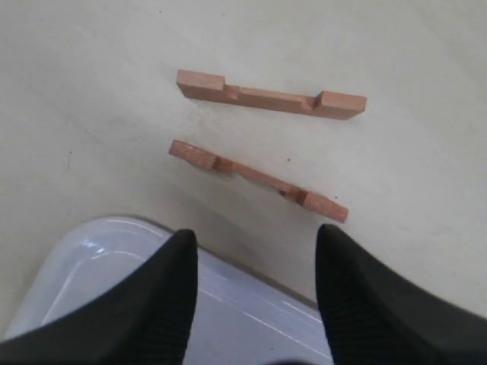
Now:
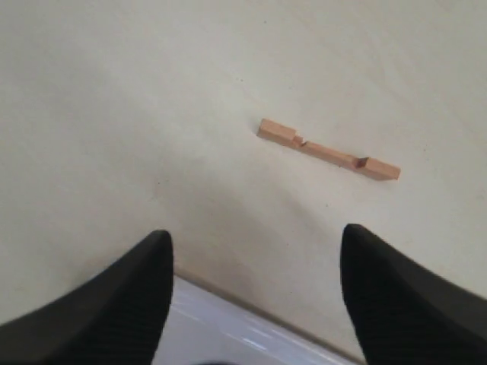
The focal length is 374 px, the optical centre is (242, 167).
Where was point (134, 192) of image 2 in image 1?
[40, 167]
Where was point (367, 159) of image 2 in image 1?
[322, 94]
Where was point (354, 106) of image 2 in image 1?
[308, 35]
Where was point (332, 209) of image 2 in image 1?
[291, 165]
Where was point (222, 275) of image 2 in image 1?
hidden
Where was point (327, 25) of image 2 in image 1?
out of view
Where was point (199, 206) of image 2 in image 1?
[125, 177]
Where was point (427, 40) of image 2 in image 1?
out of view
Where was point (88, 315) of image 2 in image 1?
on the gripper
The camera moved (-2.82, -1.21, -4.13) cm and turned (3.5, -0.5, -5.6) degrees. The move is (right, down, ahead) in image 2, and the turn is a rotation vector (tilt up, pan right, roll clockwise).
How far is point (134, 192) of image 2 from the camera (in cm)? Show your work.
In image 1: (40, 167)
Lens distortion: small
With the camera's turn undone = (40, 167) rotated by (-3.5, 0.5, 5.6) degrees = (44, 170)
Shift in x = 44 - 134 = -90 px
Pixels from centre = 44 - 242 = -198 px
Depth = (focal length * move right - pixels from centre * move ahead) / shift = (374 * (-2.82) - (-198) * (-4.13)) / (-90) = (-1054.68 - 817.74) / (-90) = -1872.42 / (-90) = 20.8 cm
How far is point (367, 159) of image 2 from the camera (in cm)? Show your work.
In image 1: (322, 94)
Lens distortion: small
With the camera's turn undone = (322, 94) rotated by (-3.5, 0.5, 5.6) degrees = (330, 126)
Shift in x = 330 - 367 = -37 px
Pixels from centre = 330 - 242 = 88 px
Depth = (focal length * move right - pixels from centre * move ahead) / shift = (374 * (-2.82) - 88 * (-4.13)) / (-37) = (-1054.68 - (-363.44)) / (-37) = -691.24 / (-37) = 18.7 cm
